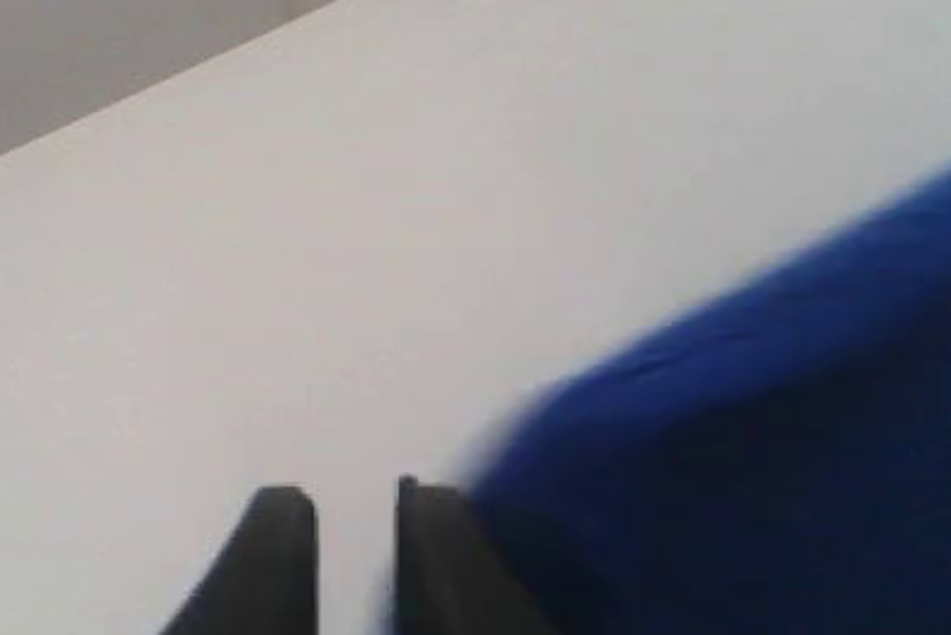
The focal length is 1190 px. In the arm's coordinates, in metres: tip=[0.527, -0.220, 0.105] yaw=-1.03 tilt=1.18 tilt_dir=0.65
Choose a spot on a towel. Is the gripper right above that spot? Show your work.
Towel: at (830, 526)
Going straight down, the gripper lands: below the image
Offset right in the image ~ 0.060 m
Offset up in the image ~ 0.045 m
Image right, in the arm's axes = (cos(yaw), sin(yaw)) = (cos(-1.03), sin(-1.03)) = (0.515, -0.857)
Image up, in the arm's axes = (-sin(yaw), cos(yaw)) = (0.857, 0.515)
Move = offset right * image right + offset up * image up = 0.060 * (0.515, -0.857) + 0.045 * (0.857, 0.515) = (0.069, -0.028) m
Target = tip + move = (0.527, -0.220) + (0.069, -0.028) = (0.596, -0.248) m
Distance to move = sqrt(0.069**2 + (-0.028)**2) = 0.074 m
Lined up (within 0.02 m)? 0.074 >= 0.02, so no
